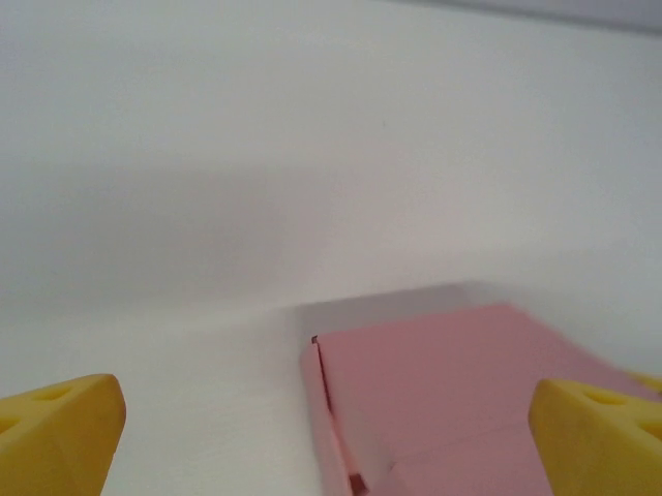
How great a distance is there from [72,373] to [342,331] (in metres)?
0.17

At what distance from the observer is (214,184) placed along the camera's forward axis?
305 millimetres

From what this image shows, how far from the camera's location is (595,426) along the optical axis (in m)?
0.07

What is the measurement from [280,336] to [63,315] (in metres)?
0.14

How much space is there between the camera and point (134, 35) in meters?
0.34

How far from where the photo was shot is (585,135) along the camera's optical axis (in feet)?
1.46

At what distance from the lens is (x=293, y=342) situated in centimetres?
27.7

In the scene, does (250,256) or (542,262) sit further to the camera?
(542,262)

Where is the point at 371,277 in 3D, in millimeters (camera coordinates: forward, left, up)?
(311, -34, -22)

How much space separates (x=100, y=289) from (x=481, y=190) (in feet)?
1.05

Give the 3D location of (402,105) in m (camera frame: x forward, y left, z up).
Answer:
(0.387, -0.072, 0.136)

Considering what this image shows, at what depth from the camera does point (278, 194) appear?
31.6 cm

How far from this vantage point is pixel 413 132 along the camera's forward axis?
378mm

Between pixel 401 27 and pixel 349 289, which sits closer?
pixel 349 289

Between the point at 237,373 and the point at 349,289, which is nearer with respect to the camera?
the point at 237,373

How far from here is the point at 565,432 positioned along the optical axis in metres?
0.08

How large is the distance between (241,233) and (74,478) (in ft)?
0.74
